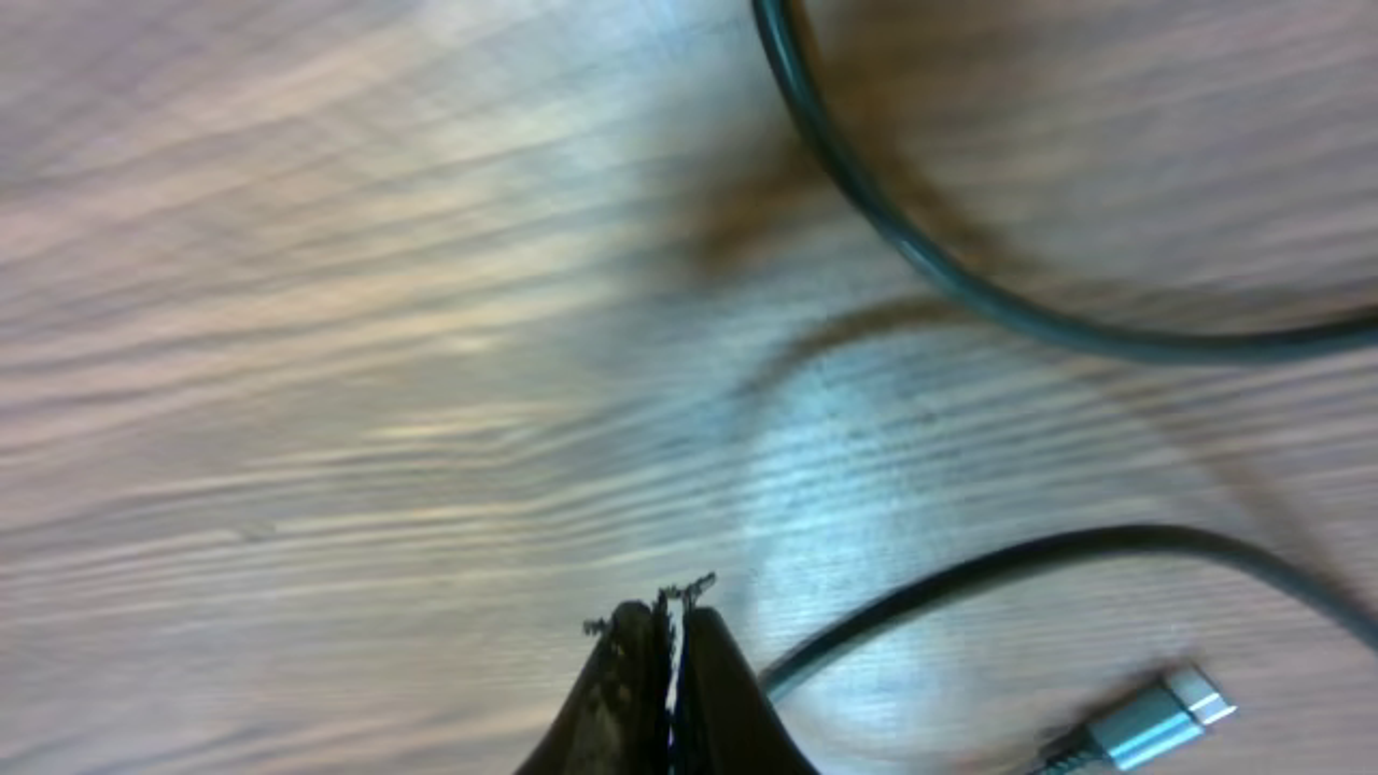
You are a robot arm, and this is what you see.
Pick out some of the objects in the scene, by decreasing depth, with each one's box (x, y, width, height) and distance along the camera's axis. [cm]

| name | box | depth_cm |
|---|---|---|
| black USB cable | [758, 525, 620, 250] | 15.4 |
| black USB cable | [754, 0, 624, 364] | 10.4 |

